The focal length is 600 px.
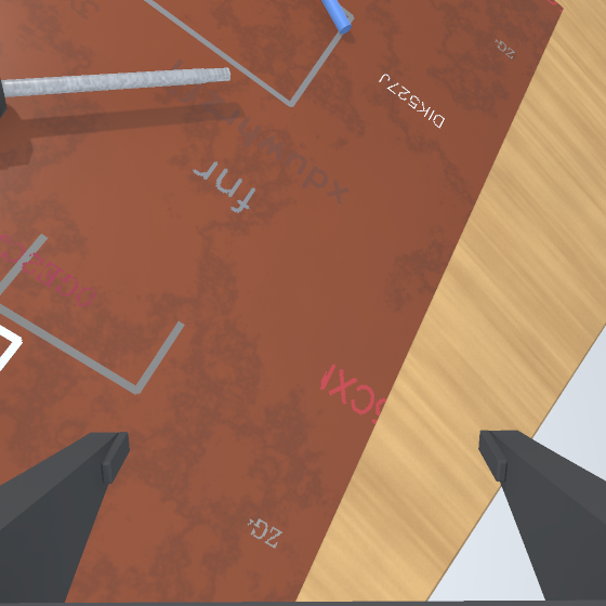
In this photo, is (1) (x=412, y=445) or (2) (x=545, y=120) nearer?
(1) (x=412, y=445)

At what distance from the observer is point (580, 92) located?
0.32 m

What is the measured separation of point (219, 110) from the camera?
23.9 cm

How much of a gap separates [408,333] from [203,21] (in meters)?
0.15

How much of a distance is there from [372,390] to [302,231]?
6.8cm

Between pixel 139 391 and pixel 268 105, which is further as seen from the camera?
pixel 268 105

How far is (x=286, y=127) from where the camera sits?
0.25m

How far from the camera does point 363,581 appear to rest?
21.0 centimetres

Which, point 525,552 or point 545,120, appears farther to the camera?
point 525,552

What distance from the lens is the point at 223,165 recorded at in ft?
0.76

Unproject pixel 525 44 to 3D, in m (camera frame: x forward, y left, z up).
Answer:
(0.317, -0.118, 0.137)

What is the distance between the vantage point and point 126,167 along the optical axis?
21.8 cm

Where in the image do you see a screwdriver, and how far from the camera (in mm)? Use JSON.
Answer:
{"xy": [107, 82], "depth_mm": 211}

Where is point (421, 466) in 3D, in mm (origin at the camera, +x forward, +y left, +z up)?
(230, -46, -63)

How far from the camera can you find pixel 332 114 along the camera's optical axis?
259 millimetres

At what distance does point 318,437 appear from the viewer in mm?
217

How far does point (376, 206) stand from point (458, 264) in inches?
1.78

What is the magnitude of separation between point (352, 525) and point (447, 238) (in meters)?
0.13
